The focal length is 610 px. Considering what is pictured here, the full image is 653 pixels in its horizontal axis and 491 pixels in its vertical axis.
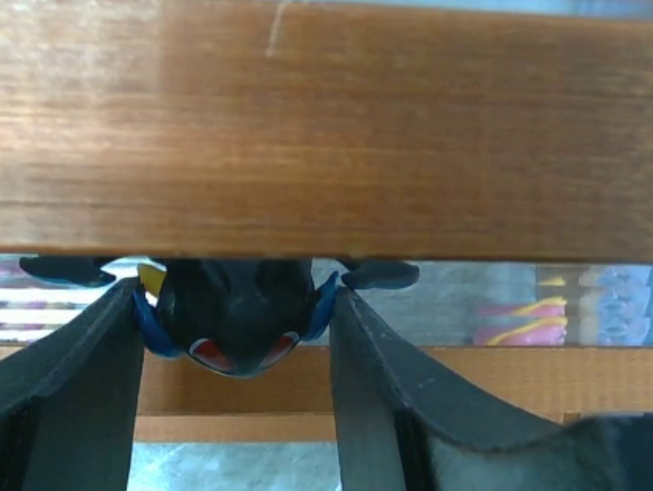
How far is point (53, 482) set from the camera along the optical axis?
6.8cm

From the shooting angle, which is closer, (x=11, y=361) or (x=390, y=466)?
(x=390, y=466)

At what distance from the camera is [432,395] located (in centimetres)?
8.4

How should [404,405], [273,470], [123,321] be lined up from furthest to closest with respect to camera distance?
[273,470] > [123,321] > [404,405]

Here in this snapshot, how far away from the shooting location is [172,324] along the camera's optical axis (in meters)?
0.12

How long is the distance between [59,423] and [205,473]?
27.5 centimetres

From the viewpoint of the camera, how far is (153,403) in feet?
0.56

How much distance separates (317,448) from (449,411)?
27.3 cm

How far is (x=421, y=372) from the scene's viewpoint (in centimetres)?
9.4

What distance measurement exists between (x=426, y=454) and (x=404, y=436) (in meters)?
0.01

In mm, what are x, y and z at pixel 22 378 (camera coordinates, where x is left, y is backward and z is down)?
(43, -83, 19)

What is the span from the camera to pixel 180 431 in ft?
0.98

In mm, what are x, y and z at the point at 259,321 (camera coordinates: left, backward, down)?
(14, -122, 15)

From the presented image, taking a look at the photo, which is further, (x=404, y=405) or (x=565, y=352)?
(x=565, y=352)

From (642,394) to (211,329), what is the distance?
14.7 cm

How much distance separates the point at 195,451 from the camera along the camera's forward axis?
323 mm

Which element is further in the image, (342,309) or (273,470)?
(273,470)

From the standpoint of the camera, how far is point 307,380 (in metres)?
0.18

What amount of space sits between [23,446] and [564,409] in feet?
0.56

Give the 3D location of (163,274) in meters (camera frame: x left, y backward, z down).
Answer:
(0.035, -0.125, 0.006)

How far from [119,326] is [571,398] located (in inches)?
5.73

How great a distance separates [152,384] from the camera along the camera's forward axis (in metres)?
0.17

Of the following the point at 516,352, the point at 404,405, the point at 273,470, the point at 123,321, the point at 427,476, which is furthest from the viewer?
the point at 273,470
